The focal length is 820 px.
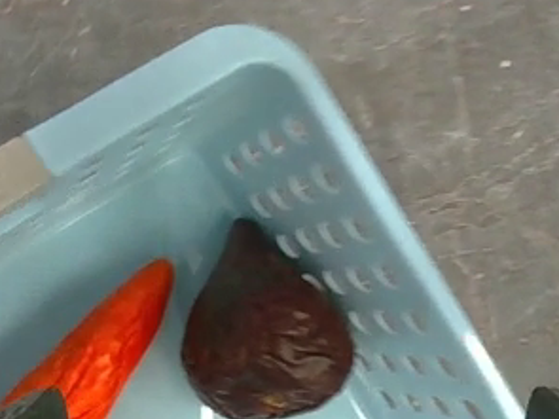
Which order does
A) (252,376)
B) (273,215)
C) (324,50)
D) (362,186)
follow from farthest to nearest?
(324,50), (273,215), (252,376), (362,186)

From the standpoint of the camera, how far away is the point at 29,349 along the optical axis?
9.66 inches

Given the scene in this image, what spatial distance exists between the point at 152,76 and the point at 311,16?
0.122 m

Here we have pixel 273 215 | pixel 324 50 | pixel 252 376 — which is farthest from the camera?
pixel 324 50

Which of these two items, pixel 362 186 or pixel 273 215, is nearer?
pixel 362 186

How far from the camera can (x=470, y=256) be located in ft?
0.999

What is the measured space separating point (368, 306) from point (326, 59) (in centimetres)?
10.1

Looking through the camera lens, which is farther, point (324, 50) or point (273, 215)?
point (324, 50)

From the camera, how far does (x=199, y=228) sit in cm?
26.8

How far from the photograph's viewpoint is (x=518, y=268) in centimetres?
31.1

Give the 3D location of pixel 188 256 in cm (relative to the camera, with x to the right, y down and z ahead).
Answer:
(-2.9, 1.6, 26.5)

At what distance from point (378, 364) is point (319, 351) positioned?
0.099ft

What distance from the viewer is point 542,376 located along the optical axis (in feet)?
1.016

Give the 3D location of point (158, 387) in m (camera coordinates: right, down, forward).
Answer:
(-0.038, 0.057, 0.257)

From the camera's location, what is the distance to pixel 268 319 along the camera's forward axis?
0.740ft

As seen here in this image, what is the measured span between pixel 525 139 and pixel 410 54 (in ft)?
0.188

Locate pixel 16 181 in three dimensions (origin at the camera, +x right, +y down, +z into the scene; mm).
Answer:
(-54, -5, 172)

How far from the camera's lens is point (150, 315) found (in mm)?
242

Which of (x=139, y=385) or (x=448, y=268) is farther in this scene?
(x=448, y=268)

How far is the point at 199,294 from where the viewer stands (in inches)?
9.75

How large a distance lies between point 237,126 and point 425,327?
2.99 inches

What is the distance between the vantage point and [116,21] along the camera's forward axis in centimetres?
27.1

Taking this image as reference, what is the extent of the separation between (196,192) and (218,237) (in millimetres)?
16
